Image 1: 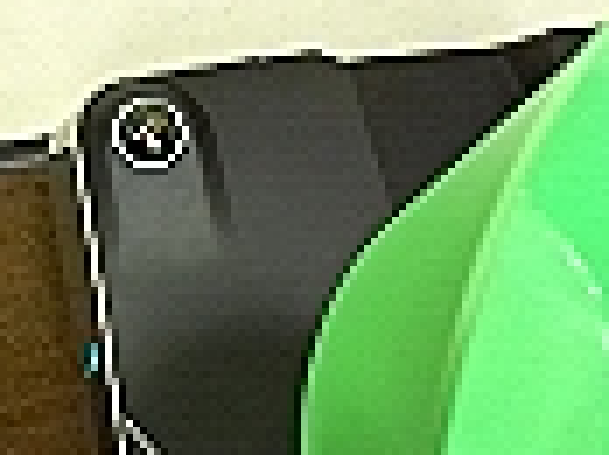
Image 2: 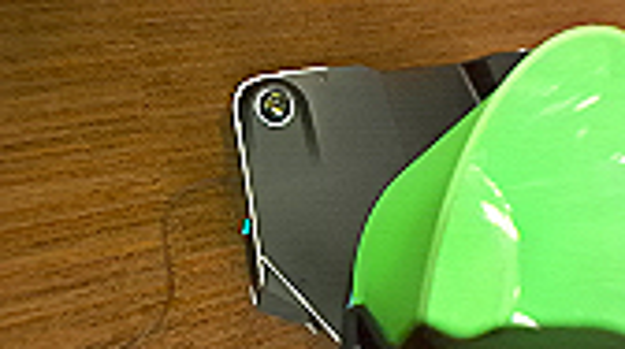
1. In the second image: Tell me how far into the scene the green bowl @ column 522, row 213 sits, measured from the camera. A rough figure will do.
It's roughly 180 mm from the lens.
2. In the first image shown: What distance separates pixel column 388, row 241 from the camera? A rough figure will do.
181 mm.
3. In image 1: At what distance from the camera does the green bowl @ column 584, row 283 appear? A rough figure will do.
Estimated at 199 mm.
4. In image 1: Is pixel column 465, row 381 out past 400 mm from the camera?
no
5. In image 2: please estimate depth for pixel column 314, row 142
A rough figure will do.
Depth: 487 mm.
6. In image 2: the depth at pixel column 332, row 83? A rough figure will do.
Somewhere near 525 mm.
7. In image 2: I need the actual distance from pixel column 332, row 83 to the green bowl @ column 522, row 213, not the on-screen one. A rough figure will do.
~390 mm
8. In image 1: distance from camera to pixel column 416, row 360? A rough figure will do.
It's roughly 146 mm from the lens.
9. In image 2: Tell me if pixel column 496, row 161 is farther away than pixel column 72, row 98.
no
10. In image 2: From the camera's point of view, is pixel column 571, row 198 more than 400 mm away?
no
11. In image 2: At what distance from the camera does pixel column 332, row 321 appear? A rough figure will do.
Estimated at 415 mm.
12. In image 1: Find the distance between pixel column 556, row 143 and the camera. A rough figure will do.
About 186 mm from the camera.
